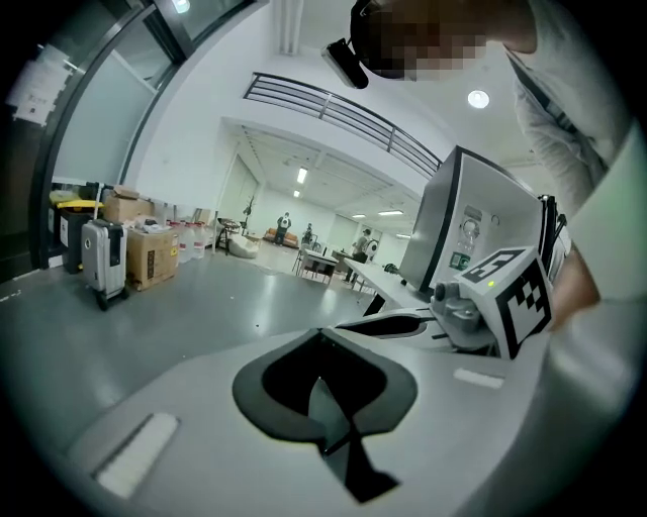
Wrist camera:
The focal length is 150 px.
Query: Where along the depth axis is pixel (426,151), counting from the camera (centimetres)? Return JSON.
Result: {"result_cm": 293}
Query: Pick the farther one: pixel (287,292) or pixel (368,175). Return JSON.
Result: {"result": "pixel (368,175)"}
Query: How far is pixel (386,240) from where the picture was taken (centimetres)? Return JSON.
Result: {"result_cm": 637}
